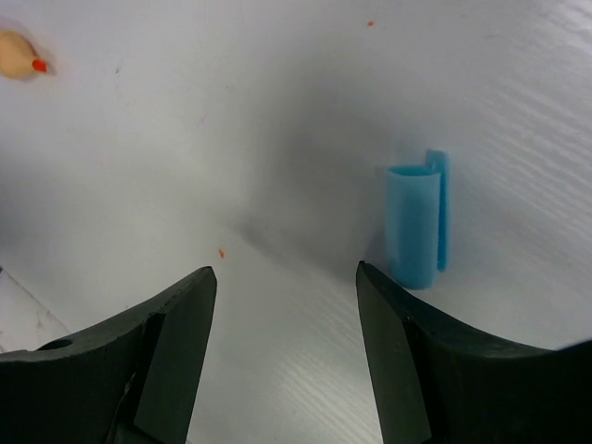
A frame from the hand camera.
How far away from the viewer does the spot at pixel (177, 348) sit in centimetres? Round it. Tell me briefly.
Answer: 10 cm, roughly.
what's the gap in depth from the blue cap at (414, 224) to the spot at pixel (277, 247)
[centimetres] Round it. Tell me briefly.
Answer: About 4 cm further away.
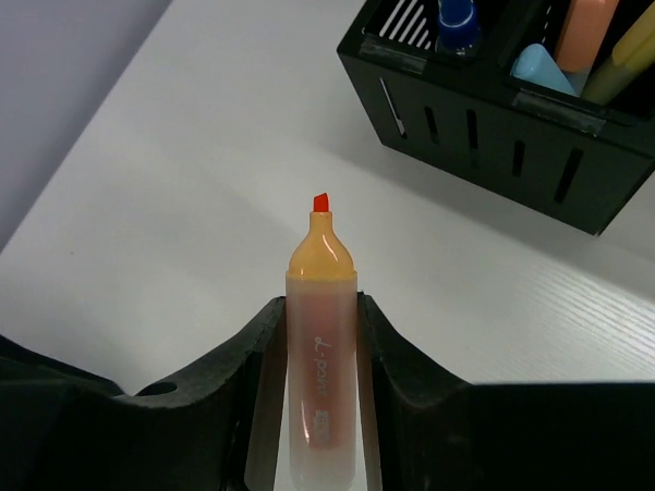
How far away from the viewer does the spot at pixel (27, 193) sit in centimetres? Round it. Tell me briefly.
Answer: 54 cm, roughly.
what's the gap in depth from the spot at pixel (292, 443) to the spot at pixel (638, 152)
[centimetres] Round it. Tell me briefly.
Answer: About 5 cm further away.
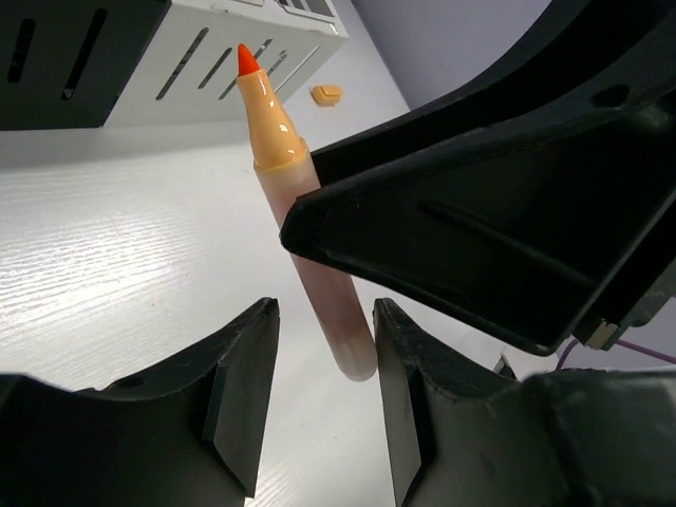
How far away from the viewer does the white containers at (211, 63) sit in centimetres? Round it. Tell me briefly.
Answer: 30 cm, roughly.
